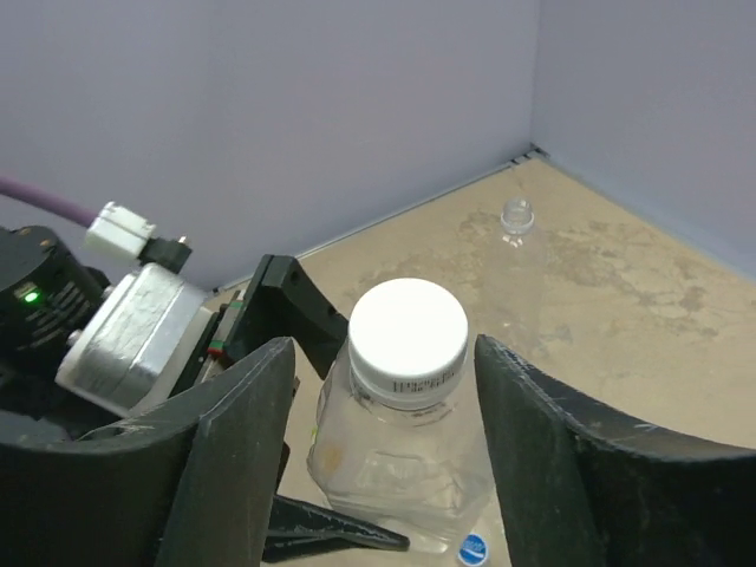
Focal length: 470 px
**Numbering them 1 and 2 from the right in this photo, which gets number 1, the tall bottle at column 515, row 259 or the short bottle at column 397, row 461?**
The tall bottle

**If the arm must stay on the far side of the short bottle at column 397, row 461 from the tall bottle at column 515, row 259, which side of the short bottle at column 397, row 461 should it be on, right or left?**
Left

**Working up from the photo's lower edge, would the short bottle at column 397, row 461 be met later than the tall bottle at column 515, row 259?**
No

